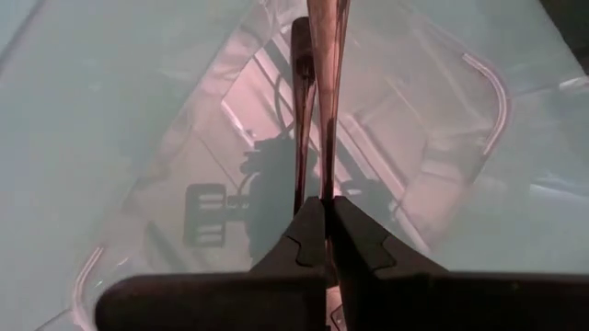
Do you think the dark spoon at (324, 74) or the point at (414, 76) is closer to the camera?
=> The dark spoon at (324, 74)
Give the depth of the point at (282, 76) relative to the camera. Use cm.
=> 14.8 cm
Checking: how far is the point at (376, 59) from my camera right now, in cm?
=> 15.3 cm
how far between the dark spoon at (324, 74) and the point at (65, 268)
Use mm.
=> 149 mm
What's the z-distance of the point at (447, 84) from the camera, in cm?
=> 15.6 cm
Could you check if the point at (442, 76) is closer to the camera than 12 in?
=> Yes
